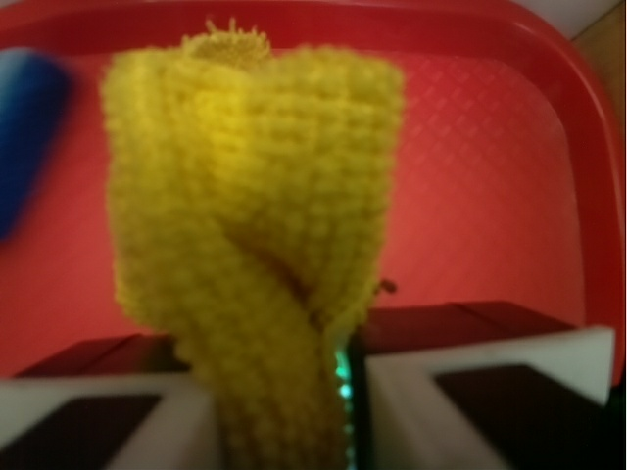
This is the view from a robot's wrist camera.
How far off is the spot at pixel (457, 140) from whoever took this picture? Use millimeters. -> 124 mm
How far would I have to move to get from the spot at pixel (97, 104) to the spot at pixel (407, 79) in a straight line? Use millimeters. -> 116 mm
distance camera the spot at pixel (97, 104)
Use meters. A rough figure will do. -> 0.11 m
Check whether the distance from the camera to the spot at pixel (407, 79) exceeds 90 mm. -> yes
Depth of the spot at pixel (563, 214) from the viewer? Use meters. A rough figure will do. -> 0.13 m
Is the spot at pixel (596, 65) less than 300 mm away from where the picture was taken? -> yes
